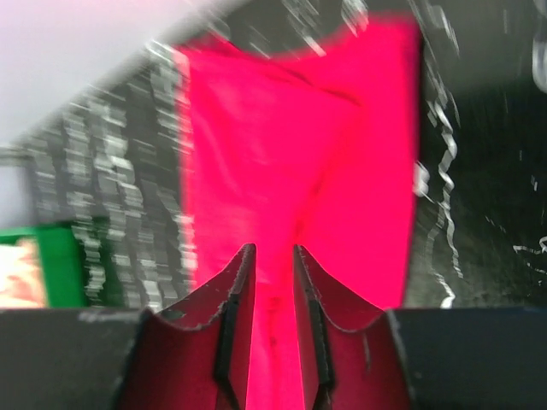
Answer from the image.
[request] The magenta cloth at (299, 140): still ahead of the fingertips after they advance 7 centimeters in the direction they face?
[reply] yes
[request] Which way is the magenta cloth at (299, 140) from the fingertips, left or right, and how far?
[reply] right 20 millimeters
